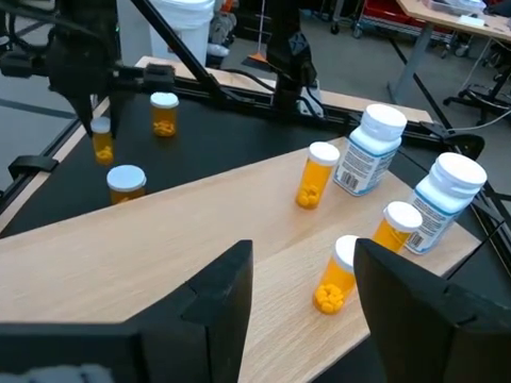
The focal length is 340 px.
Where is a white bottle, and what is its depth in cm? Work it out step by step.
Location: (444, 192)
Edges: (405, 245), (469, 159)
Size in pixels = √((469 − 405)² + (245 − 159)²) = 107 px
True size ≈ 9.0 cm
Depth = focal length × true size / size in pixels = 340 × 9.0 / 107 = 28.6 cm
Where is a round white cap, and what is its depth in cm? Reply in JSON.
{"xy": [125, 176], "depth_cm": 42.9}
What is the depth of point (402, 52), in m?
4.076
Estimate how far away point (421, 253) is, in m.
0.306
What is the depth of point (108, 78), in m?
0.364
